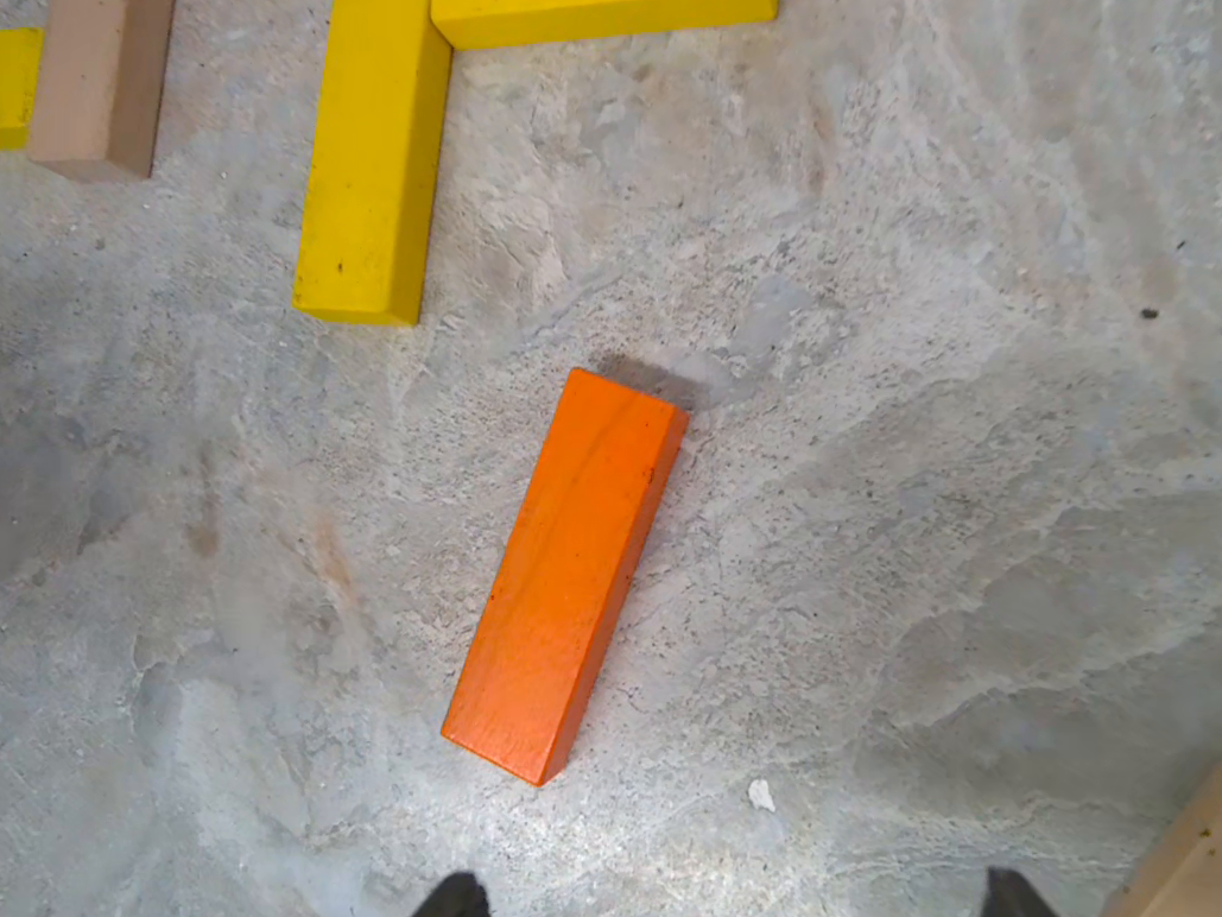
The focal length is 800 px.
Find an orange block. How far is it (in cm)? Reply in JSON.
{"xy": [608, 454], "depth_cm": 19.4}
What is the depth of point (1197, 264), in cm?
18.1
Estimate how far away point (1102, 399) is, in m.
0.18
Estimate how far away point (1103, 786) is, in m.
0.18
